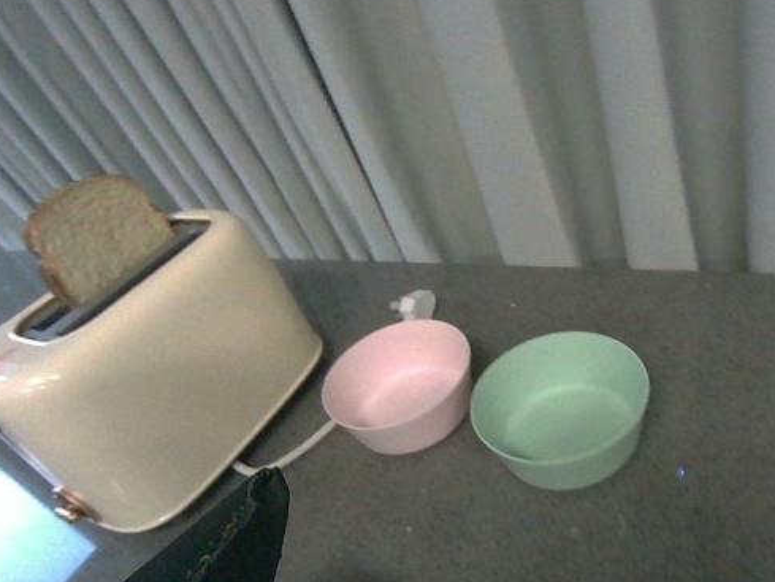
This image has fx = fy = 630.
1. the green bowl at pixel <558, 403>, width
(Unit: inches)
Best guess: 4.5 in.
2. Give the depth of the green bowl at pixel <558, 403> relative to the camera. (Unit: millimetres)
Estimated at 467 mm.
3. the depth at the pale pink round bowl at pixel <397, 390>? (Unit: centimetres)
It's roughly 52.8 cm from the lens.
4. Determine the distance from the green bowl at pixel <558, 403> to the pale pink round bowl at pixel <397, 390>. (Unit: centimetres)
My estimate is 14.0 cm.
